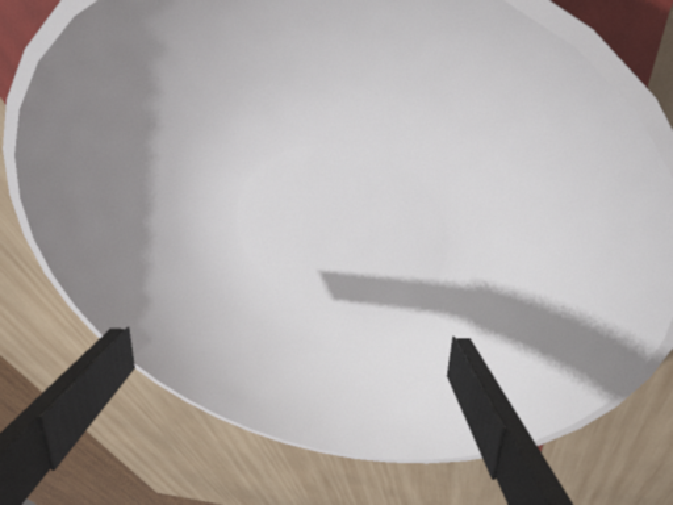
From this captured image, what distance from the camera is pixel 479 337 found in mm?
154

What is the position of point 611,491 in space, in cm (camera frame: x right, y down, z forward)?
(16.1, 14.0, 23.5)

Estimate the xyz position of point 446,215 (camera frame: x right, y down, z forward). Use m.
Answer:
(0.036, -0.012, 0.132)

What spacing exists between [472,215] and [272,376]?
117 mm

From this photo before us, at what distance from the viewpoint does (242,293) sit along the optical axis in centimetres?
17.6

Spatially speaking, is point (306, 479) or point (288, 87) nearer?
point (288, 87)

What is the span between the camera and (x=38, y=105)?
96mm

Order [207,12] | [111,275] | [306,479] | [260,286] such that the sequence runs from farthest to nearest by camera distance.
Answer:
[306,479] → [260,286] → [111,275] → [207,12]

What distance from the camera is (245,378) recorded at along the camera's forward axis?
0.185 metres

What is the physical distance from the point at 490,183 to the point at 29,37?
5.88 inches

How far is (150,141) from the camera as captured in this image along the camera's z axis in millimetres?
123

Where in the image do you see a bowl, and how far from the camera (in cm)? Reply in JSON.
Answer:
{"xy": [351, 209], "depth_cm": 13.8}

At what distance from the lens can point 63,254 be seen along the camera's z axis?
0.135 meters

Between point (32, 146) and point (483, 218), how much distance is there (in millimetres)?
130

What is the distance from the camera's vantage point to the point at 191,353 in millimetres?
177

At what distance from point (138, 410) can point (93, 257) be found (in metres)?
0.209

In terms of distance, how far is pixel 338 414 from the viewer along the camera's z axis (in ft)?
0.604

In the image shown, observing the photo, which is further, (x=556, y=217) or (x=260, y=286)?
(x=260, y=286)
